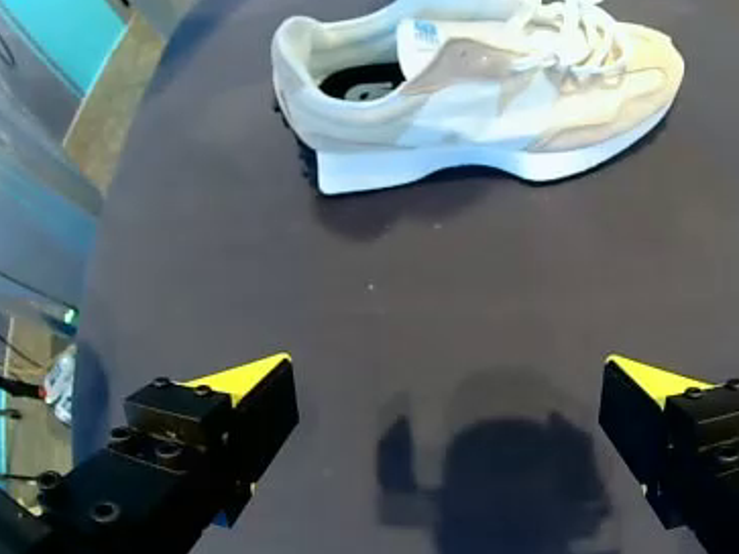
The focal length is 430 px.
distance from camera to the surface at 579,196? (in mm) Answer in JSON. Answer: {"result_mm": 260}
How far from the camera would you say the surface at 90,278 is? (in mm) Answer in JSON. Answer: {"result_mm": 376}
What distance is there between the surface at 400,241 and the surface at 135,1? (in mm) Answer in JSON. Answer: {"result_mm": 1198}
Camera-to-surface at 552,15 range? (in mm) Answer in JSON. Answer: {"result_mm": 201}
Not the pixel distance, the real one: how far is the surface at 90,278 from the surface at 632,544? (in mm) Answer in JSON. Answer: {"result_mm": 500}
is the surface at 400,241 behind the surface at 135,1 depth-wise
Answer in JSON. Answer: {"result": false}
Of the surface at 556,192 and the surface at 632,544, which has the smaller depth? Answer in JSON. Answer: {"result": "surface at 632,544"}
